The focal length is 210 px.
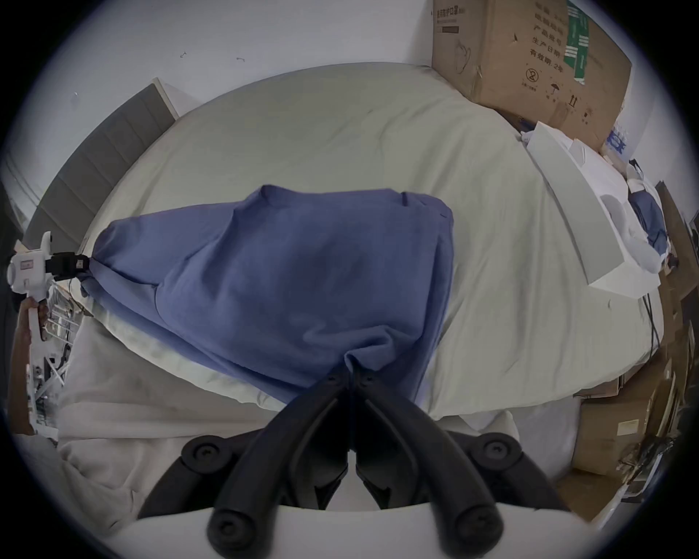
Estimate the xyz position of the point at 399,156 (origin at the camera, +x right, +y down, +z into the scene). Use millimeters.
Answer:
(61, -148, 216)

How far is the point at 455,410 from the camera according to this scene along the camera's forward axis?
111 millimetres

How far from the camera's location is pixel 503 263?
15.1 centimetres

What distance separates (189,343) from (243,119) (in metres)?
0.498

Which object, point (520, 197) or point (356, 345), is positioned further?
point (520, 197)

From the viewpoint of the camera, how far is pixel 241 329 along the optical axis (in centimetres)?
13.1

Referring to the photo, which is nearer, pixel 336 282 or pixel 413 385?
pixel 413 385

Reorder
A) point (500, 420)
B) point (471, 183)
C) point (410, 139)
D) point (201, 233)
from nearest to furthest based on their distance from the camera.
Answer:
point (500, 420), point (201, 233), point (471, 183), point (410, 139)

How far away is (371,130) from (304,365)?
0.985ft

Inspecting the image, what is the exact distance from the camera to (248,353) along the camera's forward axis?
0.126 meters

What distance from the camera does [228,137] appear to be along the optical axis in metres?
0.308

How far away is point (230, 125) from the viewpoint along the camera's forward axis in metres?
0.347

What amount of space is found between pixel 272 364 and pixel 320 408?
6.9cm

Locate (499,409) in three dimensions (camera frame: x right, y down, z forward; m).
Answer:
(0.111, 0.095, 0.106)

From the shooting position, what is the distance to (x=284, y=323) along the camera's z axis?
13.4 cm

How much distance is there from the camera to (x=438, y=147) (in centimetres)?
22.0

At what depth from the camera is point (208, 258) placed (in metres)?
0.147

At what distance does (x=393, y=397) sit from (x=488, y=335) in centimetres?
10.4

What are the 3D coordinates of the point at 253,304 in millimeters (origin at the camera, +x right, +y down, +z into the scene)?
(-69, 18, 139)

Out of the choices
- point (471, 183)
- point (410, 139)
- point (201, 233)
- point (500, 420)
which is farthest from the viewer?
point (410, 139)

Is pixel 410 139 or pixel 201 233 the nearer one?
pixel 201 233

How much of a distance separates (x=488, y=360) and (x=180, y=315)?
244 millimetres

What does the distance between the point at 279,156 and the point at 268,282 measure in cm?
19.7
